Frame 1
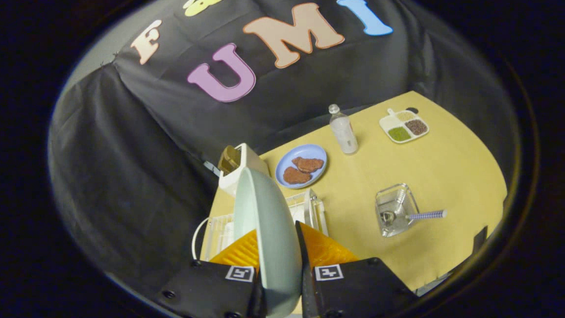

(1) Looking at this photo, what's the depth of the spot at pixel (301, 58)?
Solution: 58.3 cm.
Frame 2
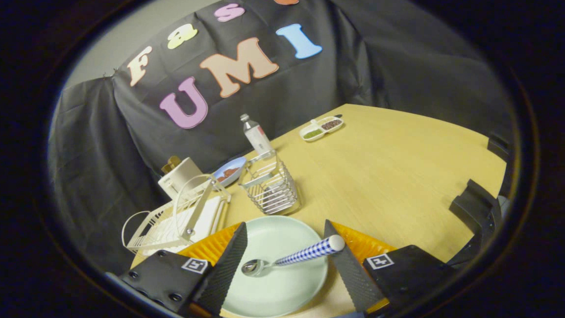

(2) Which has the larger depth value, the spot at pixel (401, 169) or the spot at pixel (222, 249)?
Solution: The spot at pixel (401, 169).
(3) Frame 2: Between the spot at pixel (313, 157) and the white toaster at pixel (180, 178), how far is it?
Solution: 48.4 cm.
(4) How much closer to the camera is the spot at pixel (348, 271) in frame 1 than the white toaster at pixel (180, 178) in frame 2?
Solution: 45.3 cm.
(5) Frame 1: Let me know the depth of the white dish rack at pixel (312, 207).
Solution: 40.6 cm.
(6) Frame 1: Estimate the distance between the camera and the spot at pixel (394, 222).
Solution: 27.6 cm.
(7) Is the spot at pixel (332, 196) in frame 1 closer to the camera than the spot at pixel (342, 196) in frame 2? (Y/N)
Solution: N.
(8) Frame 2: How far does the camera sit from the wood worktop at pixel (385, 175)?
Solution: 23.3 cm.
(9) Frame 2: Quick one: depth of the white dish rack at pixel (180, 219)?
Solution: 45.8 cm.
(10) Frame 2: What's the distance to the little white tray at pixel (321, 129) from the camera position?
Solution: 55.2 cm.
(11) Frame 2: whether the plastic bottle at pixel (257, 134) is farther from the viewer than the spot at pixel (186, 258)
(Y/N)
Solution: Y.
